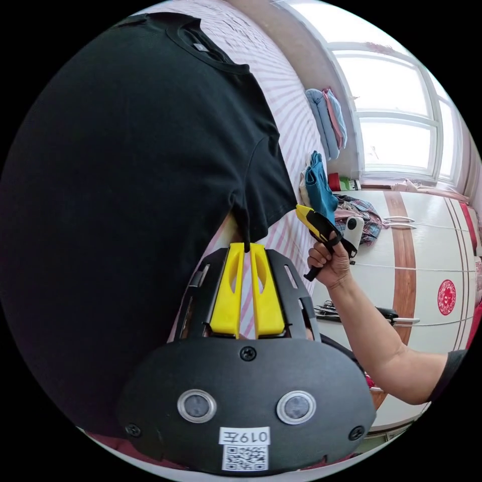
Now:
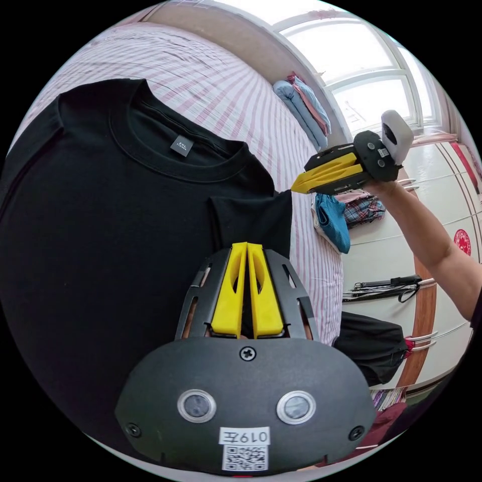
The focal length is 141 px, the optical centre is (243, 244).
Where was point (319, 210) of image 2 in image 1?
[309, 173]
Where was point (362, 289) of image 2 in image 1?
[331, 309]
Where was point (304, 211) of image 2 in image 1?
[292, 162]
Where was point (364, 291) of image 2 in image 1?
[332, 311]
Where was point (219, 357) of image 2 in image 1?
on the gripper
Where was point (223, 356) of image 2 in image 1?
on the gripper
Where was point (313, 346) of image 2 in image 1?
on the gripper
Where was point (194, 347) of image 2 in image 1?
on the gripper
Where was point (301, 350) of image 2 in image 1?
on the gripper
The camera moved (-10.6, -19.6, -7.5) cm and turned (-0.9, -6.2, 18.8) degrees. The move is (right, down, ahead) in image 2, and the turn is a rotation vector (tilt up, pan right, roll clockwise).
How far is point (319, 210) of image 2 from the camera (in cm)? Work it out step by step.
In image 1: (309, 173)
Lens distortion: too large to triangulate
Depth ≈ 48.2 cm
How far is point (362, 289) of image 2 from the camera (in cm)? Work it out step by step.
In image 1: (331, 309)
Lens distortion: too large to triangulate
Depth ≈ 112.3 cm
